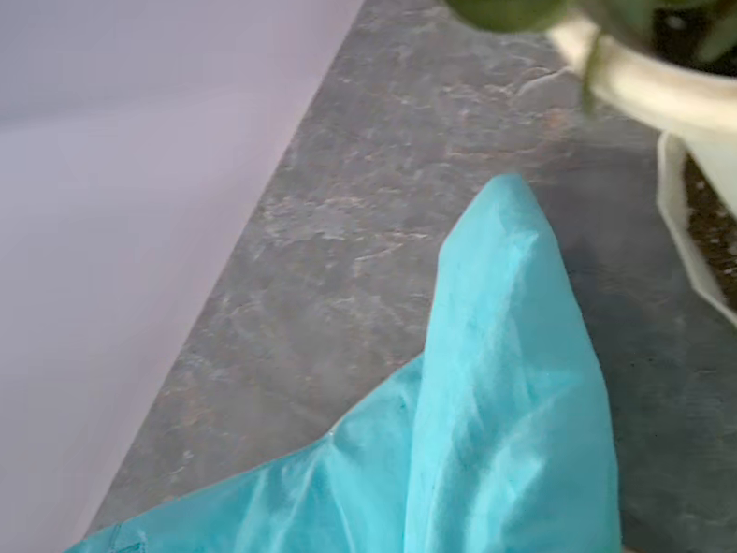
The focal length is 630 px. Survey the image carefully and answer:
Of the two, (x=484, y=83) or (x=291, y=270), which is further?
(x=291, y=270)

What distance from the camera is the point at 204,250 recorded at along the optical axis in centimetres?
51.0

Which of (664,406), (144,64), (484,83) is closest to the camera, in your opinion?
(664,406)

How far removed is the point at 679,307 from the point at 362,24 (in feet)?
1.04

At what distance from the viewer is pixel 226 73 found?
48.1cm

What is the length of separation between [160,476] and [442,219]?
0.26 meters

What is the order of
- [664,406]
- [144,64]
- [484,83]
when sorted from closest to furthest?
[664,406]
[484,83]
[144,64]

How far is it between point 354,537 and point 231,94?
329 millimetres

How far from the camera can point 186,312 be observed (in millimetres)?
517

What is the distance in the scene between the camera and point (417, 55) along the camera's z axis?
1.344 ft

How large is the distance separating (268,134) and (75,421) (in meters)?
0.25

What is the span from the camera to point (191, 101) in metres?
0.48

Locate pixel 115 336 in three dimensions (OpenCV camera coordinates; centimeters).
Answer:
(-18.1, 4.4, 50.5)

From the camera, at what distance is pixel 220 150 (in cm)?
49.4

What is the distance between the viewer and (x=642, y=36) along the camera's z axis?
0.11 meters

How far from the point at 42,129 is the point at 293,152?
0.15 metres

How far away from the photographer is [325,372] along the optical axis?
0.37 meters

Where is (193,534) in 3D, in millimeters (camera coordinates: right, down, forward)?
(-77, 111, 296)

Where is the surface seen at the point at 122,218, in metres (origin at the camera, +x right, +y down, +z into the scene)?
(-0.166, -0.035, 0.484)

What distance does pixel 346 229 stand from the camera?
39.9cm

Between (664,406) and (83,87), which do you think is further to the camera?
(83,87)

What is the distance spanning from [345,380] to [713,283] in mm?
200
